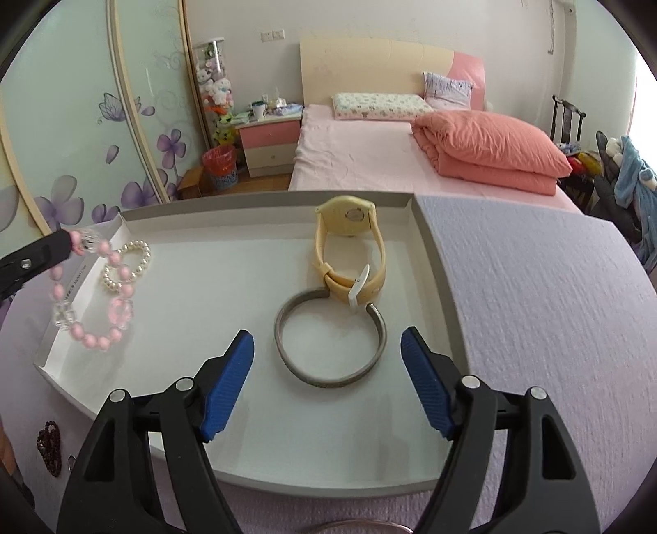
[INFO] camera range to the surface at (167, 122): 123 cm
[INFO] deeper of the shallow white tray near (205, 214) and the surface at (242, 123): the surface at (242, 123)
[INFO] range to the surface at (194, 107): 152 cm
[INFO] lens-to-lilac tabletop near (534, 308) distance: 15 cm
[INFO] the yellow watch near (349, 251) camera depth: 20 cm
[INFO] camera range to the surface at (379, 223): 22 cm
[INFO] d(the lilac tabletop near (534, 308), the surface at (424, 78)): 198 cm
